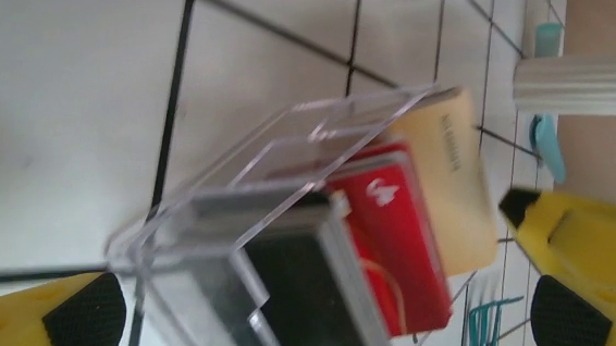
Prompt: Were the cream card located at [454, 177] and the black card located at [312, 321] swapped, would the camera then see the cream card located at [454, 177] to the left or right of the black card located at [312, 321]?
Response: left

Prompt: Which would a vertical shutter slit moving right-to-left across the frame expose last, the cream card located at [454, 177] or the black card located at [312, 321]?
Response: the black card

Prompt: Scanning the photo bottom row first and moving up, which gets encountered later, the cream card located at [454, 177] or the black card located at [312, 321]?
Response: the cream card

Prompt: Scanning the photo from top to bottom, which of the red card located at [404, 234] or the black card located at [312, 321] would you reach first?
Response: the red card

